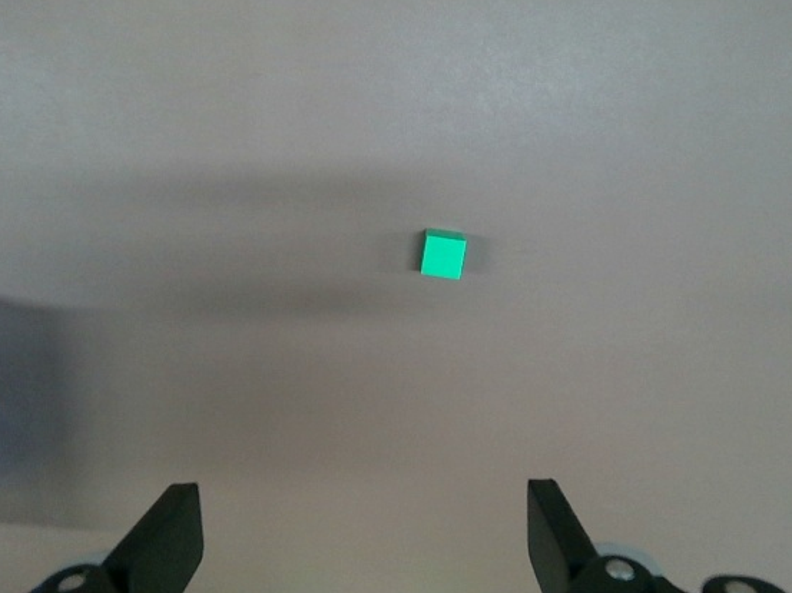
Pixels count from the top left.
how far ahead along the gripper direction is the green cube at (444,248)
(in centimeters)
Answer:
33.4 cm from the fingertips.
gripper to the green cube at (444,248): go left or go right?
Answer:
Right, as far as I can tell.
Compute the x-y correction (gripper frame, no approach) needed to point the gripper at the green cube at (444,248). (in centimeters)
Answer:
Move the gripper 5.2 cm right and 5.6 cm up.
